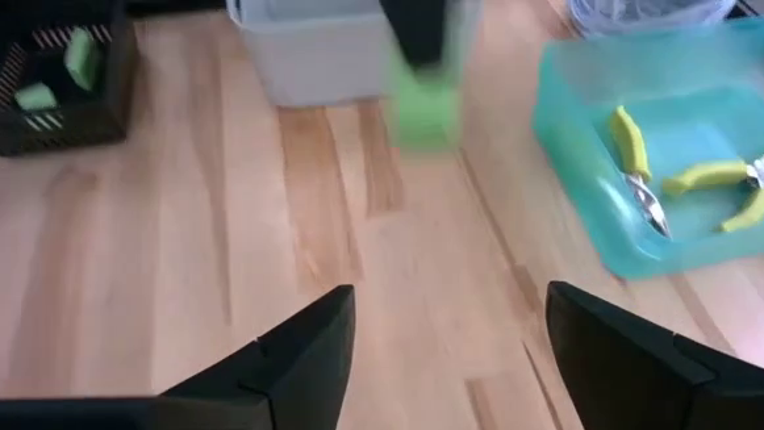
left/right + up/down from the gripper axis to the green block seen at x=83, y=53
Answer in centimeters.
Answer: left by 29.3, then up by 7.3
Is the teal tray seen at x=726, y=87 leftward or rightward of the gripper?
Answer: right
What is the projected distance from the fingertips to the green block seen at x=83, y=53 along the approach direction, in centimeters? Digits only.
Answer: 29.2
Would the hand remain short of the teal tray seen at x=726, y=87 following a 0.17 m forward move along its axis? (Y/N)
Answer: Y
